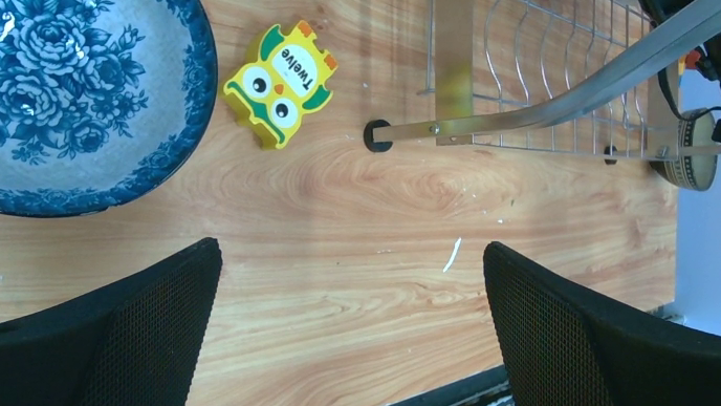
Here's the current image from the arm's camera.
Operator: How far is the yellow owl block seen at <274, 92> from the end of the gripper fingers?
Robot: Roughly 13.5 cm
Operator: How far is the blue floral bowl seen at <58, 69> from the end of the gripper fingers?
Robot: Roughly 15.6 cm
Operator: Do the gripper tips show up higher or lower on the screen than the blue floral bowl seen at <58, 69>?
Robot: Lower
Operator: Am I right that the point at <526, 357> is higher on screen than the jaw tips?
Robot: No
